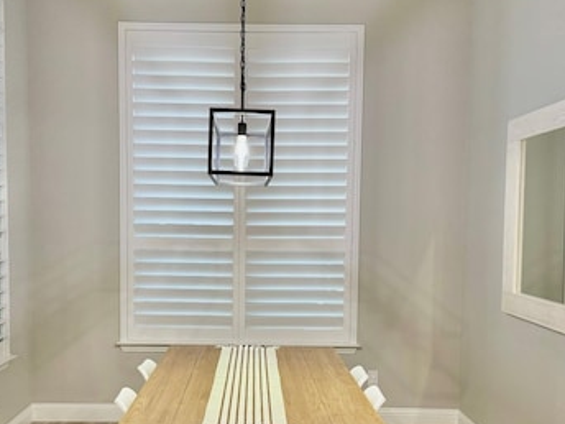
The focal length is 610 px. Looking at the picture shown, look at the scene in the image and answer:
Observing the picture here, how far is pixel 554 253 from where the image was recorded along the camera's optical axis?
3092 mm

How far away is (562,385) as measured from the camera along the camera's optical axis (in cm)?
297

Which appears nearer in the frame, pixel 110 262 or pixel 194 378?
pixel 194 378

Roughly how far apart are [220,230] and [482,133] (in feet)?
6.27

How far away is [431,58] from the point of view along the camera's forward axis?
4.51 m

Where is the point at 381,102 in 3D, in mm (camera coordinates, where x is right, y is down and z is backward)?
(702, -765, -4473)

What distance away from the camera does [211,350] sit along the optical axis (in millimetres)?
3479

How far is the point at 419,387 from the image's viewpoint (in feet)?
14.6

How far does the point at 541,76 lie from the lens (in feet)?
11.2

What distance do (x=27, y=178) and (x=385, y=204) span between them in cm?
258

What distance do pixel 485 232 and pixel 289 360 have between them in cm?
169

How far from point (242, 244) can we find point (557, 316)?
2.16 m

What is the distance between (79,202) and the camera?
4362mm

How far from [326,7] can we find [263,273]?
1941 millimetres

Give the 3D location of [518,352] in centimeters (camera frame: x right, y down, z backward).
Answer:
(134, 81, -348)

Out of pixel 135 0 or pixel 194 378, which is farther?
pixel 135 0

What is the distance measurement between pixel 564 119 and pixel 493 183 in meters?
0.98

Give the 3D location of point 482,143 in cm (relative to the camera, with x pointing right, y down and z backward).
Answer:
(134, -44, -423)

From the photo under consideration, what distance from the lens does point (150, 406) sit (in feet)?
7.68

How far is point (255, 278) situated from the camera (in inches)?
173

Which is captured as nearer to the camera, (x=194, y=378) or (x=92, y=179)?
(x=194, y=378)
